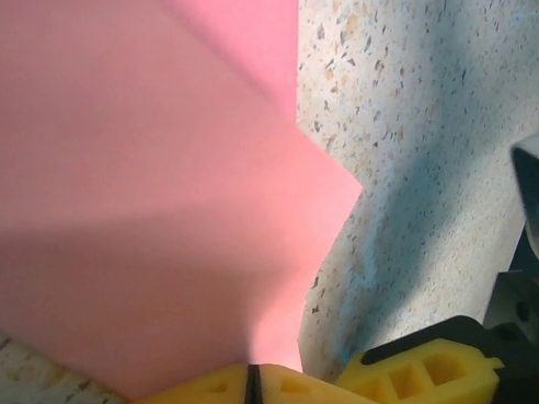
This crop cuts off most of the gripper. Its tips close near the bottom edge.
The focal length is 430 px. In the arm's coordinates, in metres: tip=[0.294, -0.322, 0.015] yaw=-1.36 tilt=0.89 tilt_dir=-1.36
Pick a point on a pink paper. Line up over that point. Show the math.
Pink paper: at (103, 152)
Spot straight below the gripper: (234, 373)
Error right in the image ~ -0.024 m
Error up in the image ~ 0.057 m
Image right, in the arm's axes = (cos(yaw), sin(yaw)) = (cos(-1.36), sin(-1.36)) = (0.209, -0.978)
Image up, in the arm's axes = (-sin(yaw), cos(yaw)) = (0.978, 0.209)
Move = error right * image right + error up * image up = -0.024 * (0.209, -0.978) + 0.057 * (0.978, 0.209) = (0.051, 0.035) m
Target = tip + move = (0.294, -0.322) + (0.051, 0.035) = (0.345, -0.287) m
Length of the move = sqrt(0.051**2 + 0.035**2) = 0.062 m
Lined up already (within 0.02 m)? 0.062 >= 0.02, so no
